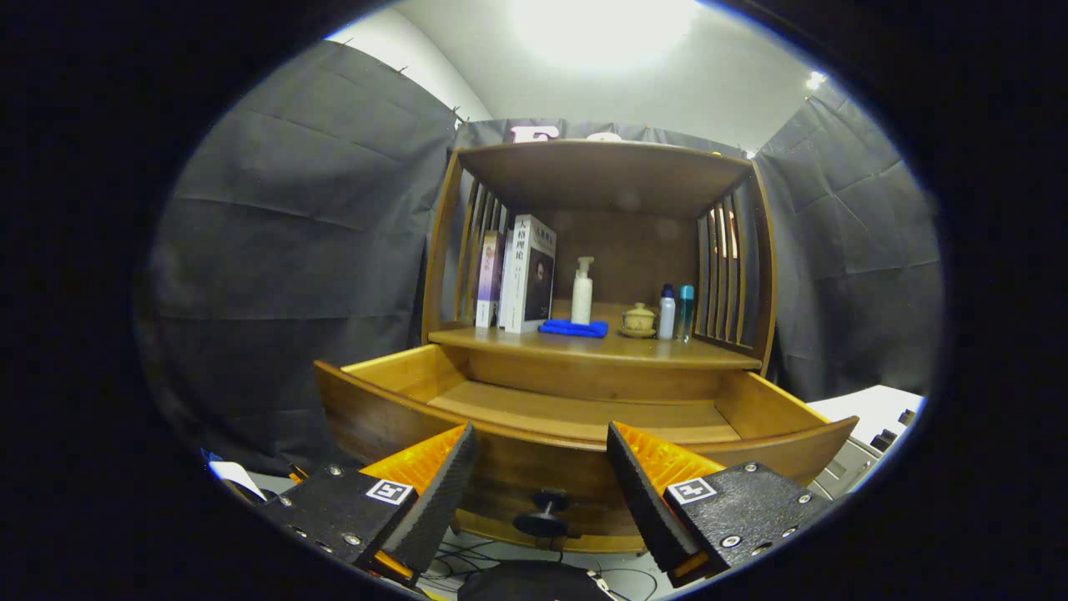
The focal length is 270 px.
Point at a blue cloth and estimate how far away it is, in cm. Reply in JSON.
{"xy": [557, 326], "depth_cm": 57.6}
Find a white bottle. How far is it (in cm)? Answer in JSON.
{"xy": [584, 285], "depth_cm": 60.7}
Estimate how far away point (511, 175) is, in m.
0.511
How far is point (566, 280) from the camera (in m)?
0.723
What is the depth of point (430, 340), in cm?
40.9
